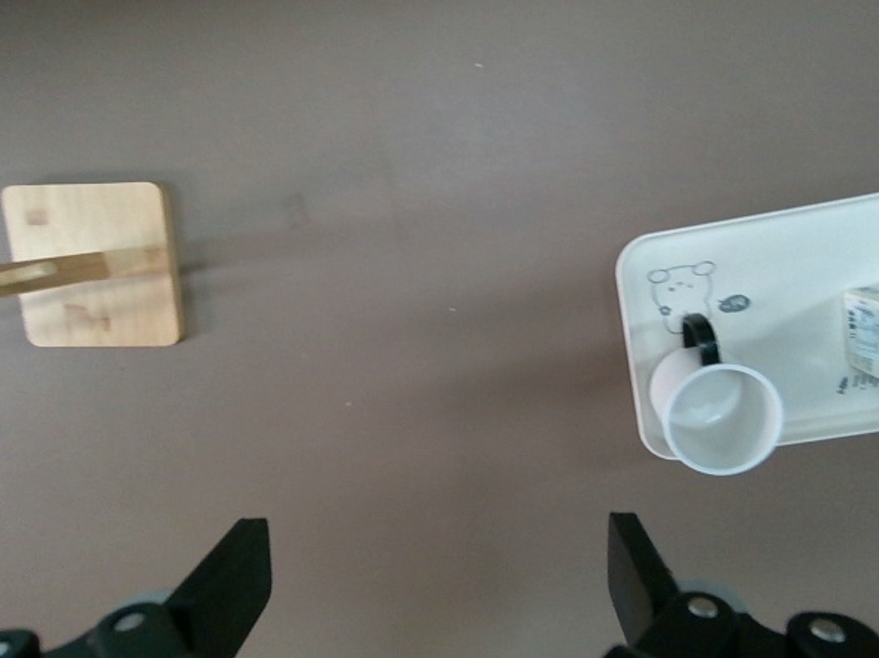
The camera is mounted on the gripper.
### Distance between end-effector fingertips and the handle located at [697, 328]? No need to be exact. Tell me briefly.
approx 39cm

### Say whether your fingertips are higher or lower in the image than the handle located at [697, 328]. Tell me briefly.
The fingertips are lower in the image.

